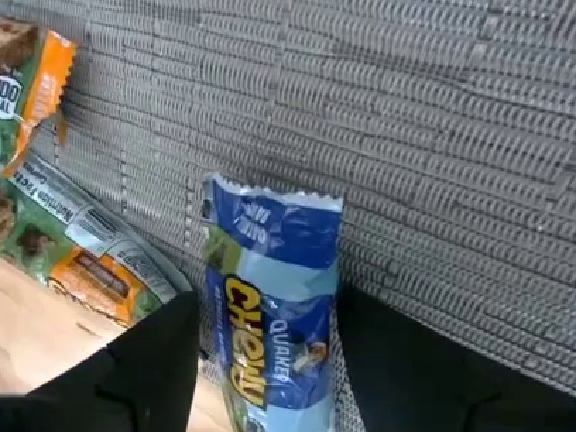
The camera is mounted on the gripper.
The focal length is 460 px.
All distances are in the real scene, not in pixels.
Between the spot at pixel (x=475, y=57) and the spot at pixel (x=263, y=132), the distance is 4.1 cm.
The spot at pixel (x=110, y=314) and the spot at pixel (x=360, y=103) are 9.3 cm apart.
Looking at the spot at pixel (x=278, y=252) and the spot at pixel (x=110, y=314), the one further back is the spot at pixel (x=110, y=314).
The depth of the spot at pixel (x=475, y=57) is 7.5 cm.
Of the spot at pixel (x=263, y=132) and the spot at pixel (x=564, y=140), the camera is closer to the spot at pixel (x=564, y=140).
